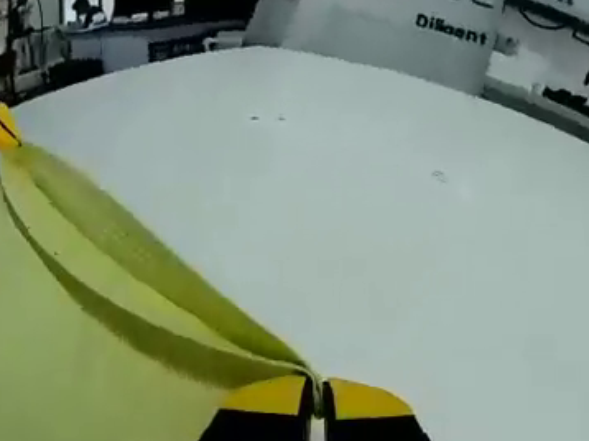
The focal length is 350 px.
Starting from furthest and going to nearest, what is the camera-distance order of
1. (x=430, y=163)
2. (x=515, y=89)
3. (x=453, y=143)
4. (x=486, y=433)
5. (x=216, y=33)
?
(x=216, y=33), (x=515, y=89), (x=453, y=143), (x=430, y=163), (x=486, y=433)

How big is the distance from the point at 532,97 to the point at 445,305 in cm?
176.5

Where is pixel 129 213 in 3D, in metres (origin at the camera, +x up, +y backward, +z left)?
(0.005, -0.223, 0.116)

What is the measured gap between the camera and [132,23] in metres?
2.096

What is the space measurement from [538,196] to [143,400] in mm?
415

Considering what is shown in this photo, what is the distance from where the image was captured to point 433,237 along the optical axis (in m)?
0.249

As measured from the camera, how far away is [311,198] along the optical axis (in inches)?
11.08

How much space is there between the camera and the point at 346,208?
27.3 cm

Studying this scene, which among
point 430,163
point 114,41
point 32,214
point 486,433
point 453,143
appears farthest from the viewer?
point 114,41

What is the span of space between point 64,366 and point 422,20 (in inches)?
104.03

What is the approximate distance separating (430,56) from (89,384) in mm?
1112

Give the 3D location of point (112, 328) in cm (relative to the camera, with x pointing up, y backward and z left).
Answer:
(-5.4, -15.2, 9.2)

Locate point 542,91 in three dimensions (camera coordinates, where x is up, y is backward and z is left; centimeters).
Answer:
(72.3, -147.3, -136.7)

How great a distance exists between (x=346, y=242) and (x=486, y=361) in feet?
0.398

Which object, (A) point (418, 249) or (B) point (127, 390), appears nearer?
(B) point (127, 390)

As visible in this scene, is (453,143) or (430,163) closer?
(430,163)

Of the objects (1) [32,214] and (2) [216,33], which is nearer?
(1) [32,214]

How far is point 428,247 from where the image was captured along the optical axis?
0.238 meters

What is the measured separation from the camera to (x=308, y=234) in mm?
241

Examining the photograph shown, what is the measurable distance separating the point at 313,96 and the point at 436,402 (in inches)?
19.42

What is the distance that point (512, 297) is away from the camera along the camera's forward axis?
0.653ft

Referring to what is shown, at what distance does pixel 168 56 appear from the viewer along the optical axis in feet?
6.506

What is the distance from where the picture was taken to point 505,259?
0.233 m
